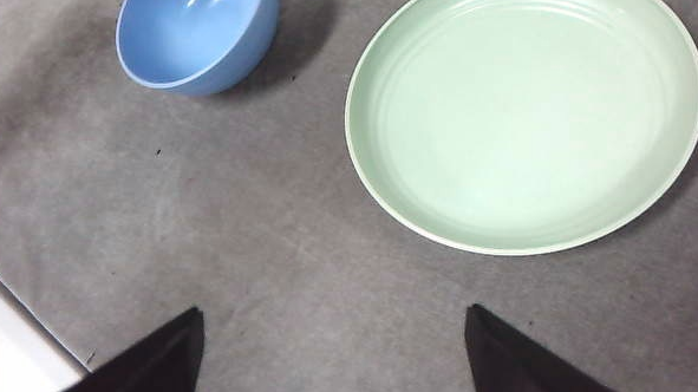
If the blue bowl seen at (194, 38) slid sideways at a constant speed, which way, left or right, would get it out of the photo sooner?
Left.
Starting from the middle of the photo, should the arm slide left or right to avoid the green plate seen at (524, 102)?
Left.
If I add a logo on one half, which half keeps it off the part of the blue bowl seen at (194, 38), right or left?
Right.
